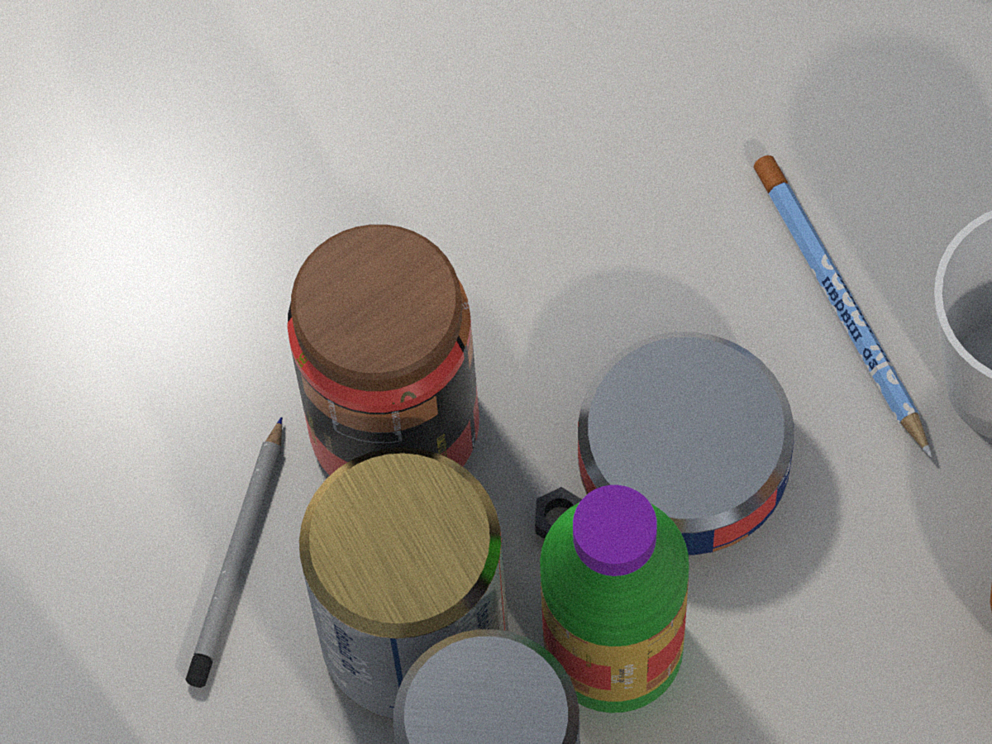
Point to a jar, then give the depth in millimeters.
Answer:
[383,347], 1269 millimeters

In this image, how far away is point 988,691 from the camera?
1.342 m

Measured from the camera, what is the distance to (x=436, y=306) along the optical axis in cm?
127.5

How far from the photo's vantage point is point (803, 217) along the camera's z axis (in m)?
1.414

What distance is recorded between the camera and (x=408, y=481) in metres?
1.265

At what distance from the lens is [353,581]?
125.1cm

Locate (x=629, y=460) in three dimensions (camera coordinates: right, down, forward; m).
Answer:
(0.052, 0.034, 1.346)

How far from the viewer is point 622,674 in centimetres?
129.8

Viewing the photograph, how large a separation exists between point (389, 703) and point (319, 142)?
256 millimetres

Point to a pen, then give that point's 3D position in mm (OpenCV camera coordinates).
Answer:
(235, 559), at (-103, 74, 1364)

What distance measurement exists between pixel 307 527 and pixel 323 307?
0.083 metres

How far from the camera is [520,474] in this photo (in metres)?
1.383

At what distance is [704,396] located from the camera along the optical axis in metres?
1.356

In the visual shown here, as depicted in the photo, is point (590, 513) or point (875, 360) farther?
point (875, 360)

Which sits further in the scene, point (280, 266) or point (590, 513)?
point (280, 266)

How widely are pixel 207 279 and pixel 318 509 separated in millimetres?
190

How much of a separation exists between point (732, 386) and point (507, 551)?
111 millimetres

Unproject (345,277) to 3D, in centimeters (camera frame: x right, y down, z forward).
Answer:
(-5.6, -3.5, 128.1)

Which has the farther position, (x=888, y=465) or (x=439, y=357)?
(x=888, y=465)
